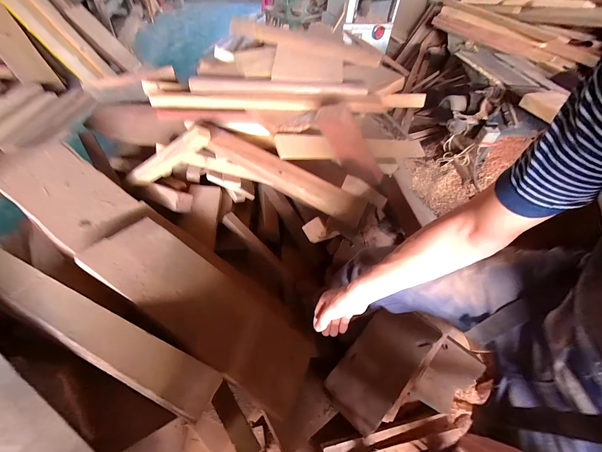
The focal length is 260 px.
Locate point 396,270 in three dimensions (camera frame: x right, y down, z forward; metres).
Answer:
(0.164, 0.076, 0.453)

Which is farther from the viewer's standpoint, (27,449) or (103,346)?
(103,346)

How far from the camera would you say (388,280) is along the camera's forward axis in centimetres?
47.1

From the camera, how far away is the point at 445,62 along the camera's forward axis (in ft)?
7.26

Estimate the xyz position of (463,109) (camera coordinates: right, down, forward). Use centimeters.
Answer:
(98.6, -70.5, 158.2)

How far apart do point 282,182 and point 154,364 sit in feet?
2.05

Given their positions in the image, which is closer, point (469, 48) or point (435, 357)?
point (435, 357)

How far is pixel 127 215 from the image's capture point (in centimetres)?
91.9

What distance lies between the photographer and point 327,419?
88.3 centimetres

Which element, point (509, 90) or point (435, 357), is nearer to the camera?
point (435, 357)

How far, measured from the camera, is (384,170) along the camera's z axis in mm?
1110

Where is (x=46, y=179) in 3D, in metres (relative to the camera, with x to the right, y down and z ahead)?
(-0.863, -0.157, 0.888)

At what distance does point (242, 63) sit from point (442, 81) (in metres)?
1.75

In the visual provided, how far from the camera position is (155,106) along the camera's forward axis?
976 mm

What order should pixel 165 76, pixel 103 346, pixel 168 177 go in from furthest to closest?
pixel 165 76 → pixel 168 177 → pixel 103 346

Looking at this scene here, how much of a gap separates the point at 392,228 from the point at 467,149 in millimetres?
950

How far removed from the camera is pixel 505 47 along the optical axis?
74.73 inches

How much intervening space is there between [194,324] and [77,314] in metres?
0.28

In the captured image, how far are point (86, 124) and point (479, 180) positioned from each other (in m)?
2.14

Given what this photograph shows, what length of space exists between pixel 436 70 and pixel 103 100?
2.37 m

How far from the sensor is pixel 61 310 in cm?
65.5

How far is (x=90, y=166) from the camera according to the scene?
3.220 ft

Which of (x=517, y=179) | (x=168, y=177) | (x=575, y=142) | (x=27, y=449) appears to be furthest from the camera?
(x=168, y=177)
